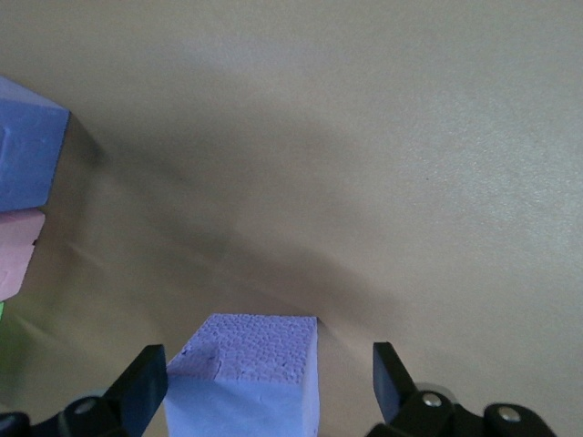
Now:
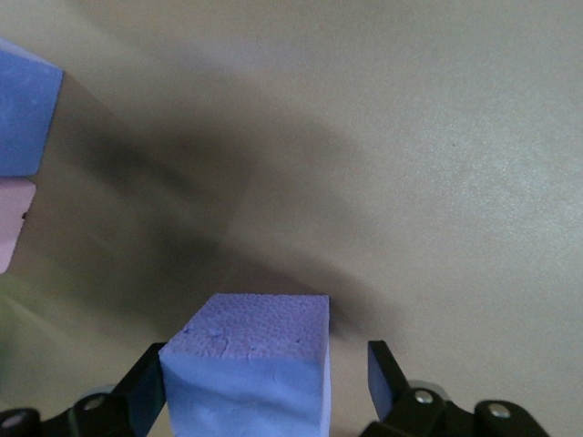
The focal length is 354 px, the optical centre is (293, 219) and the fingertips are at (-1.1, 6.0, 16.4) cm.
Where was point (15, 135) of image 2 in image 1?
[27, 172]
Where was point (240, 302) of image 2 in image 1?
[235, 323]
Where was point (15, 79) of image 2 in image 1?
[27, 124]
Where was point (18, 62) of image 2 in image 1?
[30, 109]
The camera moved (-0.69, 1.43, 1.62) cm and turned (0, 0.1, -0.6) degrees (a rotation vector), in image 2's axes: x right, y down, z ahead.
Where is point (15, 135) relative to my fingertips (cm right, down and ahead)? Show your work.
In image 1: (27, 172)
Lens distortion: small
Without the rotation = (27, 172) rotated by (0, -0.1, 0.6) degrees = (27, 169)
Shift in y = 169 - 135 = 34 px
Pixels from centre = 169 - 219 = -50 px
Depth = (focal length * move down - pixels from centre * move ahead) / shift = (354 * 1.43 - (-50) * 1.62) / 34 = (506.22 - (-81)) / 34 = 587.22 / 34 = 17.3 cm
Right of the camera ≈ -13.8 cm
Down from the camera ≈ -4.2 cm
From the fingertips = (right, down, depth) - fingertips = (-13.8, -4.2, 17.3) - (-1.1, 6.0, 16.4) = (-12.7, -10.2, 0.9) cm
Between the fingers? no
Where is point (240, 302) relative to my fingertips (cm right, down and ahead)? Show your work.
In image 1: (235, 323)
Lens distortion: small
Without the rotation = (235, 323) rotated by (0, -0.1, 0.6) degrees = (233, 322)
Shift in y = 322 - 302 = 20 px
Pixels from centre = 322 - 219 = 103 px
Depth = (focal length * move down - pixels from centre * move ahead) / shift = (354 * 1.43 - 103 * 1.62) / 20 = (506.22 - 166.86) / 20 = 339.36 / 20 = 17.0 cm
Right of the camera = (x - centre x) * depth / focal length = (240 - 293) * 17.0 / 354 = -2.5 cm
Down from the camera = (y - centre y) * depth / focal length = (302 - 219) * 17.0 / 354 = 4.0 cm
From the fingertips = (right, down, depth) - fingertips = (-2.5, 4.0, 17.0) - (-1.1, 6.0, 16.4) = (-1.4, -2.0, 0.6) cm
Between the fingers? no
